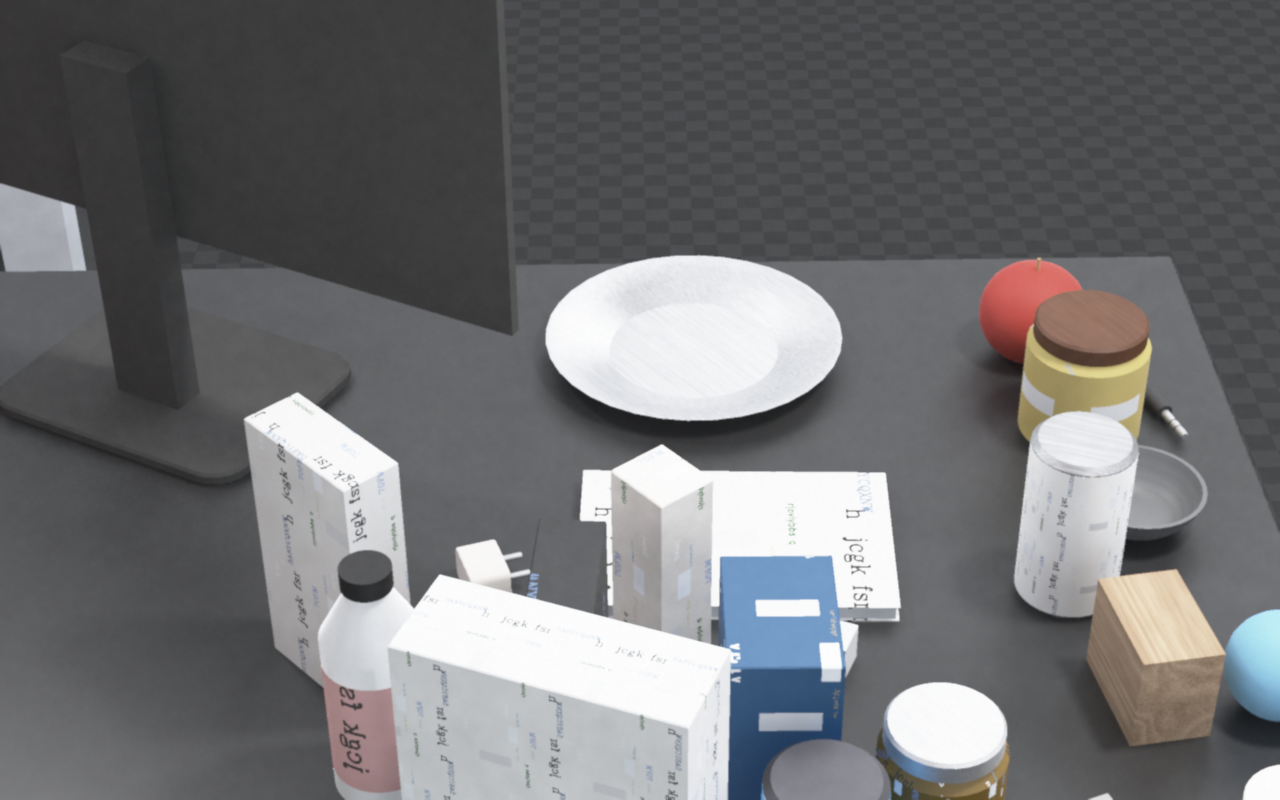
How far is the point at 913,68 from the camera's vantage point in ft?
13.267

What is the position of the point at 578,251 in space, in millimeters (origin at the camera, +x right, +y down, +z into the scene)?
(-98, -237, 3533)

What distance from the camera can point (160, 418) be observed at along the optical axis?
159.0cm

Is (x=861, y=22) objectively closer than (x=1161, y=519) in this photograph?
No

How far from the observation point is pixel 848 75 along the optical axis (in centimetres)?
402.3

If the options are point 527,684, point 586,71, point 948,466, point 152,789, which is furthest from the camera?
point 586,71

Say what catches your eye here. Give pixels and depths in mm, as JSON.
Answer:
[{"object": "monitor", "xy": [256, 171], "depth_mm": 1470}, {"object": "block", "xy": [1155, 657], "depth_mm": 1294}]

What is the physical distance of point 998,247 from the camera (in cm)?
353.5

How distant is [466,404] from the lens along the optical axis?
1619 millimetres

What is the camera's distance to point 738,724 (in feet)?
3.867

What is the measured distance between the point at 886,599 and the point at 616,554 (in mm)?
222

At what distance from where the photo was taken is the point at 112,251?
1541 millimetres

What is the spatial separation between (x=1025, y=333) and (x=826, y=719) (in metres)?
0.520

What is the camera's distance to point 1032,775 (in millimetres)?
1308

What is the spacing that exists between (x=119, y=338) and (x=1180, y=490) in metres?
0.752

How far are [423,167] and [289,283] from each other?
15.33 inches

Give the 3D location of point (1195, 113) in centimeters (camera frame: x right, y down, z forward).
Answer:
(97.7, -50.4, 389.6)

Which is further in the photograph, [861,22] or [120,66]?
[861,22]
